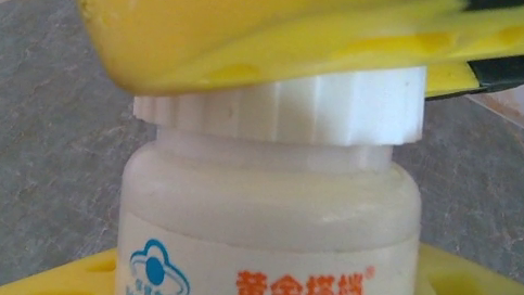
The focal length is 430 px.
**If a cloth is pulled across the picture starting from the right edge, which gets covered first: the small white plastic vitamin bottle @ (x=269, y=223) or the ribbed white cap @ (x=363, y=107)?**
the ribbed white cap

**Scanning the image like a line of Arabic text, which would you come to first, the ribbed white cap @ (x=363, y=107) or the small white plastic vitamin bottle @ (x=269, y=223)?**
the ribbed white cap

